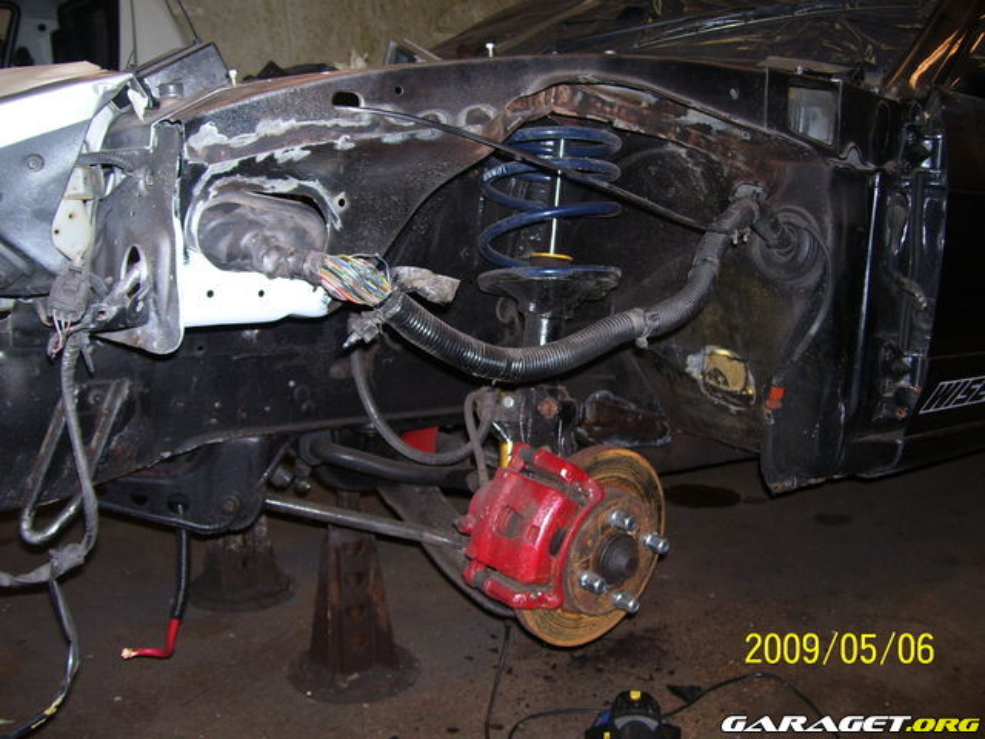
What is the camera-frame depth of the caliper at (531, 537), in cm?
127.5
